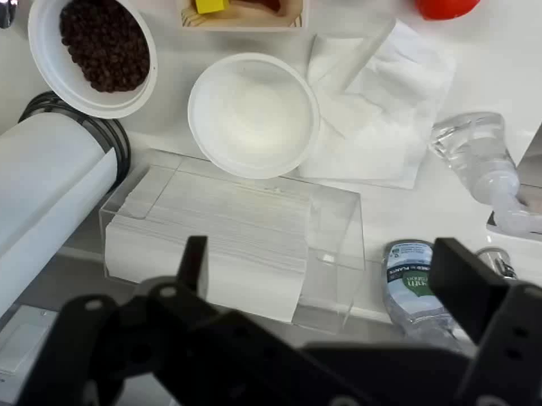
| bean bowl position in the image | 64,67 |
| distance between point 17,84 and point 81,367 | 595 mm |
